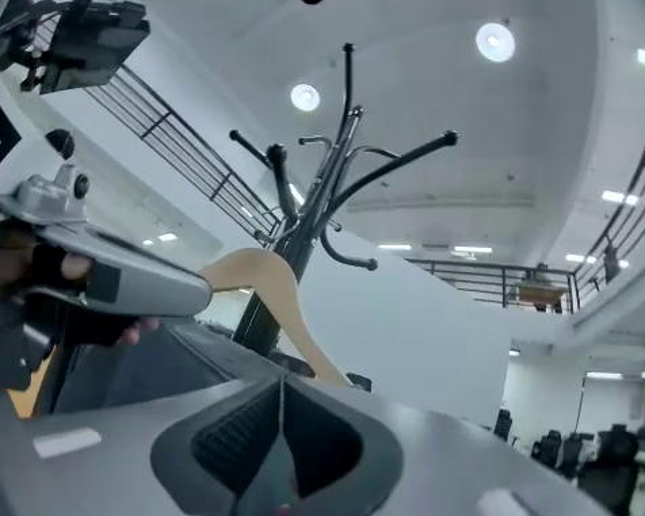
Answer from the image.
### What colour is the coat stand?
The coat stand is black.

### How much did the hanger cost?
Can't tell from the photo.

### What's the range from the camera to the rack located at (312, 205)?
approx. 0.31 m

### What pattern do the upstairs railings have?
The railings have a pattern of parallel horizontal bars.

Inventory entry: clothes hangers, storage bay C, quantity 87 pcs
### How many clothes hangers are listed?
The inventory lists 87 pcs of clothes hangers.

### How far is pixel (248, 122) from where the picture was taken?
approx. 3.74 m

